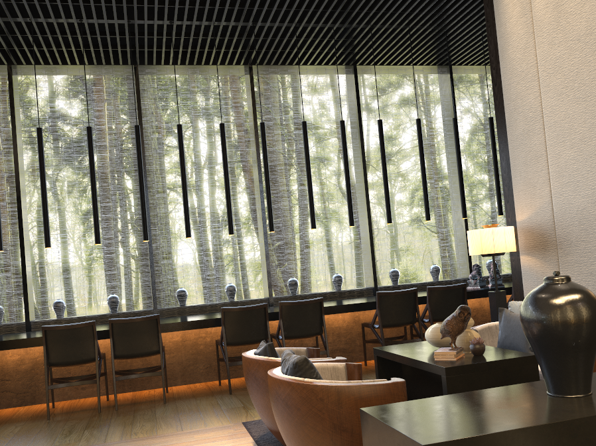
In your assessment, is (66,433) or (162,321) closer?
(66,433)

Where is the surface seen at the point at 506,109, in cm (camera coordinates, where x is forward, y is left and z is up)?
(507, -178, 97)

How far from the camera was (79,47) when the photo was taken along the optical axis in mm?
7124

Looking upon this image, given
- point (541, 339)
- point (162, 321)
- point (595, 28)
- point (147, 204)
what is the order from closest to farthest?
point (541, 339) < point (595, 28) < point (162, 321) < point (147, 204)

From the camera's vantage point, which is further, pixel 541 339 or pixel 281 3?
pixel 281 3

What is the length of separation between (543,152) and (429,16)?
314cm

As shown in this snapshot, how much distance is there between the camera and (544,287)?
7.67 feet

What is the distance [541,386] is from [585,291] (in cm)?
49

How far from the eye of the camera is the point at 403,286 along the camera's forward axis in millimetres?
8318

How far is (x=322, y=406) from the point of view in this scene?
8.72ft

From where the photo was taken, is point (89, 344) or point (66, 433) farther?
point (89, 344)

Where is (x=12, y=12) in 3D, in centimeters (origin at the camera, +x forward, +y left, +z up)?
(643, 307, 227)

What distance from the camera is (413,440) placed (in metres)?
1.90

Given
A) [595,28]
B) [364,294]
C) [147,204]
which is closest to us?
[595,28]

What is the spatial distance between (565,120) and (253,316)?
10.6 feet

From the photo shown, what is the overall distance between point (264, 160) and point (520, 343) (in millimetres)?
3664

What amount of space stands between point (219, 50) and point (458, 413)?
20.7 ft

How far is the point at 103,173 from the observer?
1996 centimetres

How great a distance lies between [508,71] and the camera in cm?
501

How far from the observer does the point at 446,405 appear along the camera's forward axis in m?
2.31

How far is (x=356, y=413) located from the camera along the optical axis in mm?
2631

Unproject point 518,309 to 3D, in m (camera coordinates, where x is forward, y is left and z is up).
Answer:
(4.32, -1.62, -0.64)

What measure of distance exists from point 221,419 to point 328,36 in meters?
4.78
